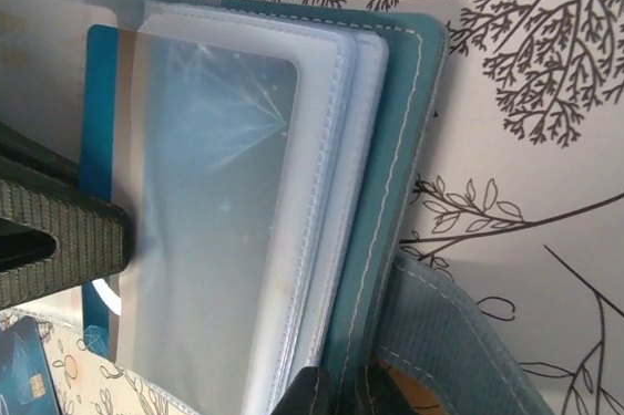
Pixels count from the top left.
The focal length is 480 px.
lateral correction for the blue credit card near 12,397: left
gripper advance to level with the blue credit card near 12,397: 7.4 centimetres
